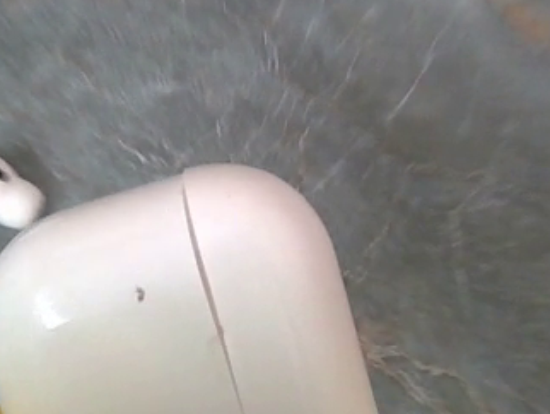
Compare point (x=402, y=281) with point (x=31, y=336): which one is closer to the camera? Point (x=31, y=336).
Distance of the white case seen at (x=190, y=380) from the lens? 7.1 centimetres.
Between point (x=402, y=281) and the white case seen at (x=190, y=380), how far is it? 11.4 centimetres.
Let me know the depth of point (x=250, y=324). 7.2 centimetres.
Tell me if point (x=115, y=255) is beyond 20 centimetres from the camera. No.
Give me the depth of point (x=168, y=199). 7.5 centimetres.
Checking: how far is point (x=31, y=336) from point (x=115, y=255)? 1.3 centimetres.
